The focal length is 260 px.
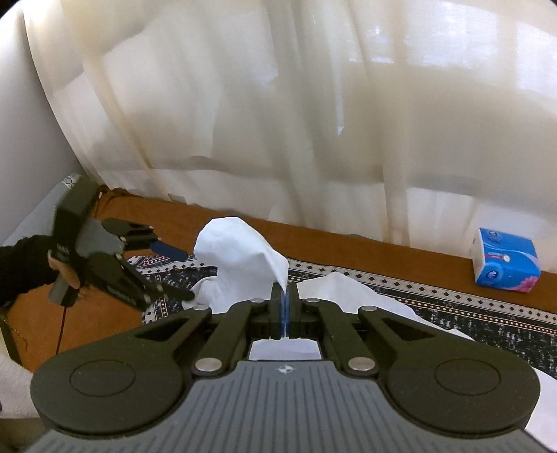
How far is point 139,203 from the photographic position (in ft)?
2.534

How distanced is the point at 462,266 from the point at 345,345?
46.3 cm

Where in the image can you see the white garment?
(243, 257)

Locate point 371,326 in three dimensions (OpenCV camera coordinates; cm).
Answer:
(2.9, 3.1, 7.5)

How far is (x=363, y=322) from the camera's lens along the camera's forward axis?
0.270 feet

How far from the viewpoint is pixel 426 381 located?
0.045m

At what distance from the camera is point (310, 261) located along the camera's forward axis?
484mm

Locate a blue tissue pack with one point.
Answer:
(504, 259)

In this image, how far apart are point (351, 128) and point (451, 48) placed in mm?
211

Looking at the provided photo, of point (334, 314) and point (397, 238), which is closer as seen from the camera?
point (334, 314)

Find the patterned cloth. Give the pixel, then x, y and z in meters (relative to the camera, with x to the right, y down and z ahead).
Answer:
(435, 296), at (0.253, 0.109, 0.363)

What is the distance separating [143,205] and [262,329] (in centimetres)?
81.0

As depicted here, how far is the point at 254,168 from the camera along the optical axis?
0.534 meters

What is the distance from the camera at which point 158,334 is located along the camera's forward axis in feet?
0.234

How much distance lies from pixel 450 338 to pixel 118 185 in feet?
3.498

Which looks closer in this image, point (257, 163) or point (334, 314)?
point (334, 314)

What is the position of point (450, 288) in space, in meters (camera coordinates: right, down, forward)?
(0.291, 0.099, 0.369)

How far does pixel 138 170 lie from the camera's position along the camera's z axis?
0.714 m

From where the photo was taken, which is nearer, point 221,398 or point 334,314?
point 221,398

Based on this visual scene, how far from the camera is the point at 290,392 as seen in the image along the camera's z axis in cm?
4.7
